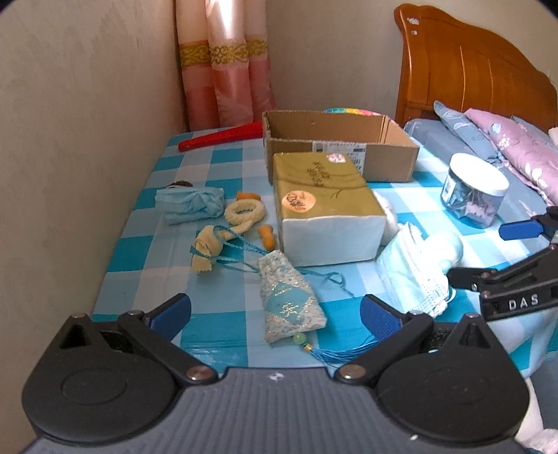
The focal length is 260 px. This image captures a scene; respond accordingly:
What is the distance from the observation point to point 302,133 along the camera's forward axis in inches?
17.45

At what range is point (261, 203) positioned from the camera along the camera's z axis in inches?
12.39

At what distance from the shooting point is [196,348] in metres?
0.190

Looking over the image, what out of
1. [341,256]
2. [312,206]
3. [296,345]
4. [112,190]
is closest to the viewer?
[296,345]

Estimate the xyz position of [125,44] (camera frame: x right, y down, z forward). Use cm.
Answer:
(-23.2, -29.1, 26.5)

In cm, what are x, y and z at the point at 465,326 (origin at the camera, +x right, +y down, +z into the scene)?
(7.0, 3.4, 7.3)

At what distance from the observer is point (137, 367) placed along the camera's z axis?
0.056m

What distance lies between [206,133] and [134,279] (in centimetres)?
39.7

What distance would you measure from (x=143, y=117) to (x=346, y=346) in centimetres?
45.5

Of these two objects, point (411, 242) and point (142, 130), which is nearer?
point (411, 242)

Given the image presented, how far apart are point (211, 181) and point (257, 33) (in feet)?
1.598

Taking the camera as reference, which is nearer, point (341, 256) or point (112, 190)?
point (341, 256)

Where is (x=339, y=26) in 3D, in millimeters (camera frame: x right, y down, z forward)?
(296, -980, 902)

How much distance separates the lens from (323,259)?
0.811 ft

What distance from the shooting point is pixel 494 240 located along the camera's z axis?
0.273 meters

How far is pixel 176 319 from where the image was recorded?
114 millimetres

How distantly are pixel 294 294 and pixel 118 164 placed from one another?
0.289 metres

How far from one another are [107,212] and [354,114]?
42.6 centimetres

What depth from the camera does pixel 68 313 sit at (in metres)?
0.174

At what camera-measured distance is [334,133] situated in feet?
1.459

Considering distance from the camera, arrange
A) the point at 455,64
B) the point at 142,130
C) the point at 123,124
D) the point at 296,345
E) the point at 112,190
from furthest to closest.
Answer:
the point at 455,64 > the point at 142,130 > the point at 123,124 > the point at 112,190 > the point at 296,345

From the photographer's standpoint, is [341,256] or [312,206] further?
[341,256]

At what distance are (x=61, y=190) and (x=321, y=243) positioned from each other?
0.254 m
